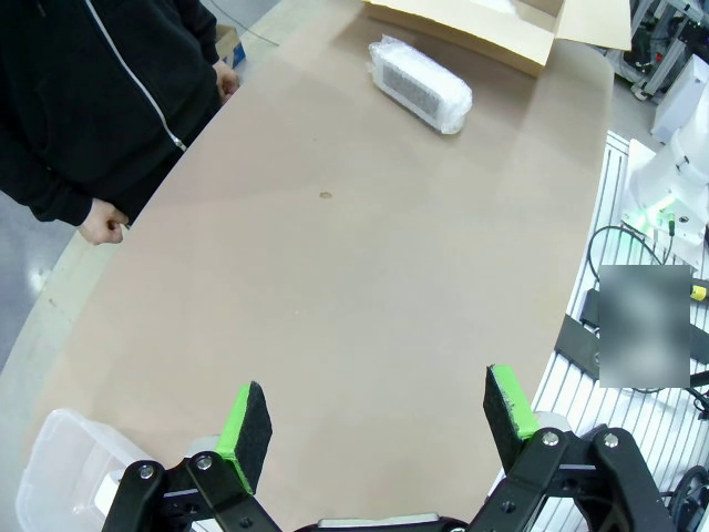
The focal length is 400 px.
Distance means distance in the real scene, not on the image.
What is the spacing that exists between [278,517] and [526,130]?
0.64m

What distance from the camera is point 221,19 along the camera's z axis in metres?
1.70

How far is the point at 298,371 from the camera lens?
1.512ft

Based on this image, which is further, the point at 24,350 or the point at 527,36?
the point at 24,350

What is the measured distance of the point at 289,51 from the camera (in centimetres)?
63.8

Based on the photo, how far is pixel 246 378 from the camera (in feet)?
1.51

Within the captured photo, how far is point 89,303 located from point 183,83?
37.2 centimetres

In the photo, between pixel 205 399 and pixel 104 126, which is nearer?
pixel 205 399

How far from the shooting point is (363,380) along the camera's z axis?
1.493 feet

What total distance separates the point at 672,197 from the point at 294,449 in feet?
2.54

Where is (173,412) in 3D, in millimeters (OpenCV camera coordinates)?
(-224, 178, 445)

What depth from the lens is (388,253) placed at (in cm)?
50.6

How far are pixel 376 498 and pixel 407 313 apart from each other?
8.83 inches

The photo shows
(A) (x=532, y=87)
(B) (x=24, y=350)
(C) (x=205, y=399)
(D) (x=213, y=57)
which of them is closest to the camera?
(C) (x=205, y=399)

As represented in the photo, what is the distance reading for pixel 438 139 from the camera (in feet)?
1.84

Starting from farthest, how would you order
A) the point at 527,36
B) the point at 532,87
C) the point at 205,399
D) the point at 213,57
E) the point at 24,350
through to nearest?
1. the point at 24,350
2. the point at 213,57
3. the point at 532,87
4. the point at 527,36
5. the point at 205,399

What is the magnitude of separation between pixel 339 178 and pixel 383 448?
0.35 m

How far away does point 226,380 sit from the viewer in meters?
0.46

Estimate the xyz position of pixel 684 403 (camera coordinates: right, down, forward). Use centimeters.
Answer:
(62.6, 25.3, 54.1)

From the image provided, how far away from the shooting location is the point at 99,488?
411 mm

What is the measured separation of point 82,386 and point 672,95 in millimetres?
2402

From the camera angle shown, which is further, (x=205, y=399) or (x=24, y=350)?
(x=24, y=350)

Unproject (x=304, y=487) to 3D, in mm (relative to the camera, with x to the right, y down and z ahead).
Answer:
(-57, 250, 415)
